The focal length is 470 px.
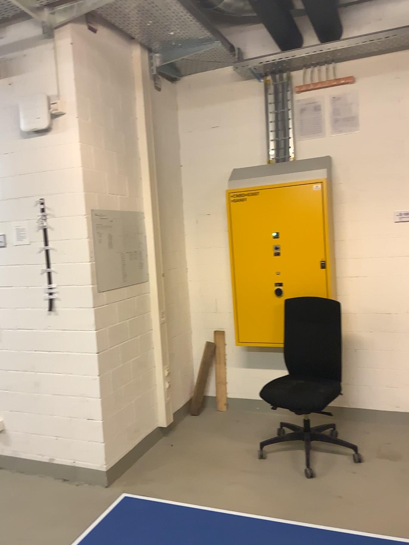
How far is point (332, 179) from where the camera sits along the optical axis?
3812 mm

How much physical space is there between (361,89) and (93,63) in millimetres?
2026

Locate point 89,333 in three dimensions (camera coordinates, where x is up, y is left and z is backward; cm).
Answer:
(-39, 74, -305)

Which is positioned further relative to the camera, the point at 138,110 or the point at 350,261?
the point at 350,261

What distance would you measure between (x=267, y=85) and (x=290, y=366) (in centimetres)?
230

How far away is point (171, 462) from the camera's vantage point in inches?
133

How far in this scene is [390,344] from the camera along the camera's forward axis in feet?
12.4

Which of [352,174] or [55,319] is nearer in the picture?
[55,319]

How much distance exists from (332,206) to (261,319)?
3.56ft

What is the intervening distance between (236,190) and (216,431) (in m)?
1.96

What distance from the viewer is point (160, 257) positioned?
12.9 feet

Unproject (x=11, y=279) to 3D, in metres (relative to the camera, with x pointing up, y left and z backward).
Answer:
(-0.05, 1.33, -3.26)

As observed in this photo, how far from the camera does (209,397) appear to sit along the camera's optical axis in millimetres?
4476

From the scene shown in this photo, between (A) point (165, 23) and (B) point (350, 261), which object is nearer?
(A) point (165, 23)

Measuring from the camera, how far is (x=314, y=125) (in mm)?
3839

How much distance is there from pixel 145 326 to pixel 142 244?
2.07 ft

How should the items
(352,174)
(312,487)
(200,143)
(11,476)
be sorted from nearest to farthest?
(312,487) → (11,476) → (352,174) → (200,143)

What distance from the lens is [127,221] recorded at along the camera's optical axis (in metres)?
3.40

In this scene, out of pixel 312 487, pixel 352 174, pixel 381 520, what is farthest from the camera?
pixel 352 174

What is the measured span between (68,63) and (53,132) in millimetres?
427

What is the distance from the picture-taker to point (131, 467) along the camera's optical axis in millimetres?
3340

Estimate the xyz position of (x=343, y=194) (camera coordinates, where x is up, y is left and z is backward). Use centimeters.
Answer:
(62, -112, -380)

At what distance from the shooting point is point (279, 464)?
328 cm
